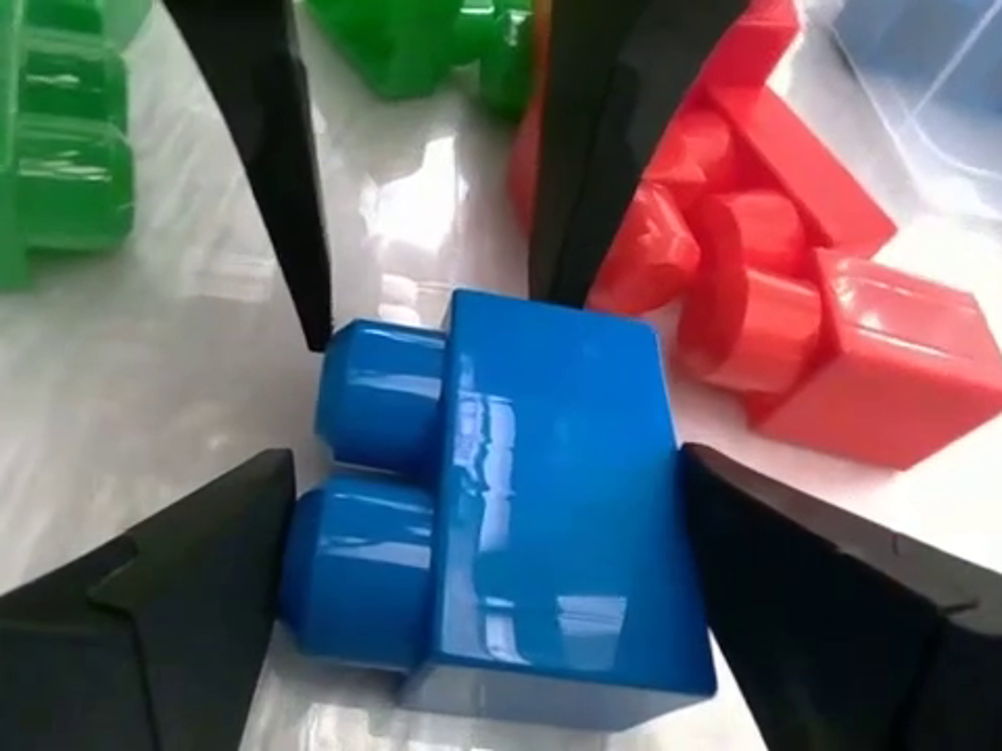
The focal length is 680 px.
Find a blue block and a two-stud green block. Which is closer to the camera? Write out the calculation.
Blue block: pixel (491, 576), depth ≈ 8.9 cm
Two-stud green block: pixel (403, 40), depth ≈ 18.8 cm
Compare the depths: 8.9 < 18.8
Closer: blue block
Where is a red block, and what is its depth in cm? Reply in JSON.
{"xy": [909, 382], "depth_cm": 13.5}
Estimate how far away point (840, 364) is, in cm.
13.4
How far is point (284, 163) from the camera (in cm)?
10.7
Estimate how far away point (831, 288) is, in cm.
14.0
